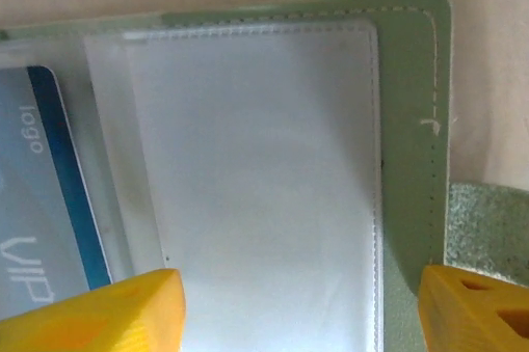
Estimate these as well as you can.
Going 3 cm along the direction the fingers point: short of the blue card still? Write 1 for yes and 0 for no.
0
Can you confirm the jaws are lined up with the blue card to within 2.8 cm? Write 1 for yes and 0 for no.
0
